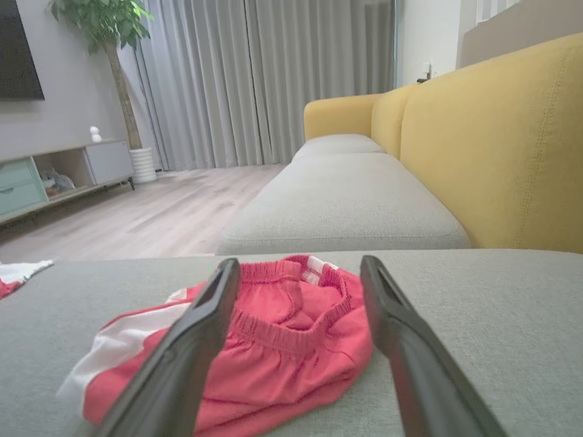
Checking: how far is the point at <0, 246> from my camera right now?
about 5.9 ft
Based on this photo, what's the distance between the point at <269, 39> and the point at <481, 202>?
about 11.3 ft
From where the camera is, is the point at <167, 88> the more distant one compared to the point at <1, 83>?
yes
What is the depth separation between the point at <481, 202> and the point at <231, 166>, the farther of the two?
about 10.6 ft
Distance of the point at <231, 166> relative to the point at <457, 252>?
about 12.0 ft
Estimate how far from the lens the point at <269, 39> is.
about 11.3 ft
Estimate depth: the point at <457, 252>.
about 1.4 ft
